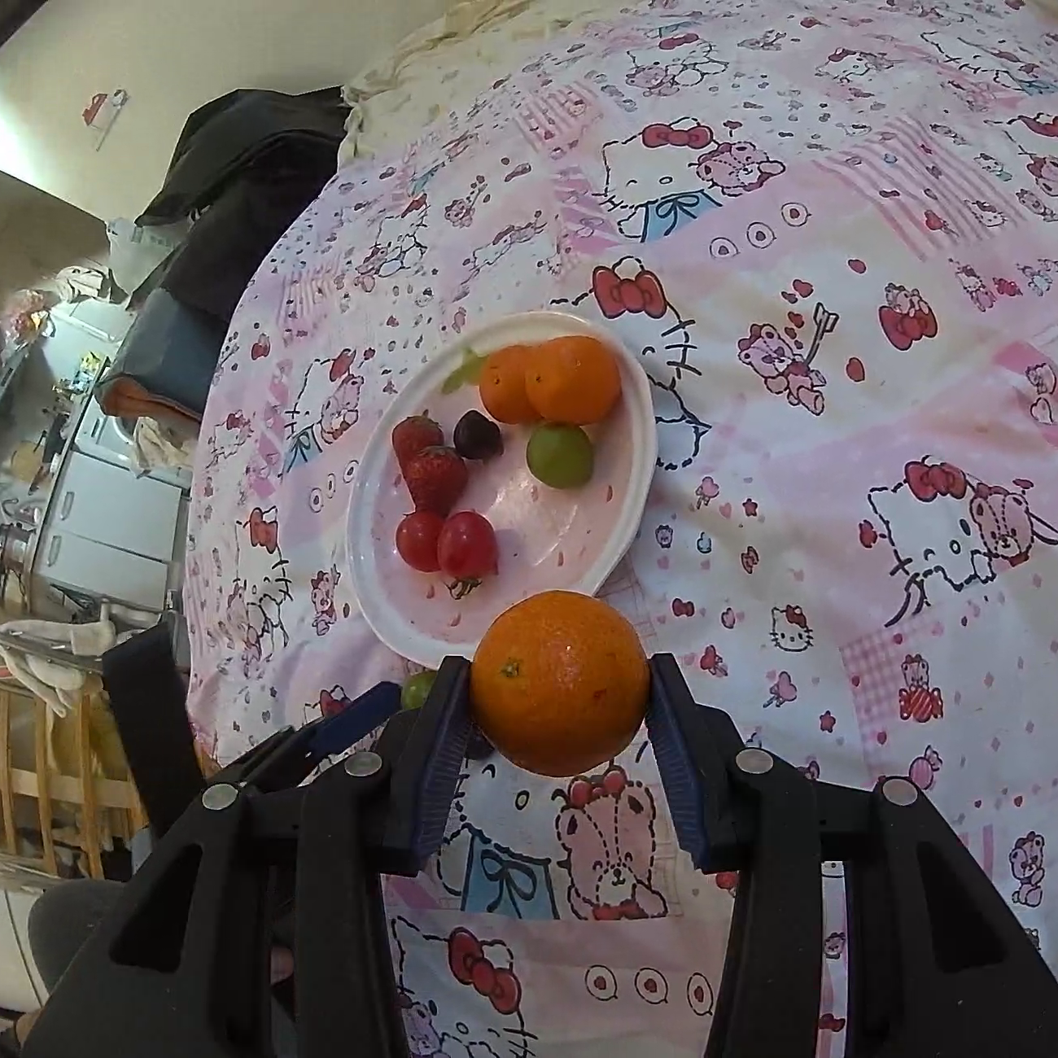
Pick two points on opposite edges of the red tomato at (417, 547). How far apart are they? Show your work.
Actual size ≈ 3.1 cm
Edges: (416, 569), (421, 511)
Size in pixels = √((421 - 416)² + (569 - 511)²) = 58 px
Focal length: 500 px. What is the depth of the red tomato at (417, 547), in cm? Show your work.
Depth = focal length · actual size / size in pixels = 500 · 3.1 / 58 = 26.7 cm
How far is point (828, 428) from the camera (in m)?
0.178
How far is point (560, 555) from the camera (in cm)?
24.1
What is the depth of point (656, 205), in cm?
24.8
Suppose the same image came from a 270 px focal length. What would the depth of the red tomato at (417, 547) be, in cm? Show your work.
Depth = focal length · actual size / size in pixels = 270 · 3.1 / 58 = 14.4 cm
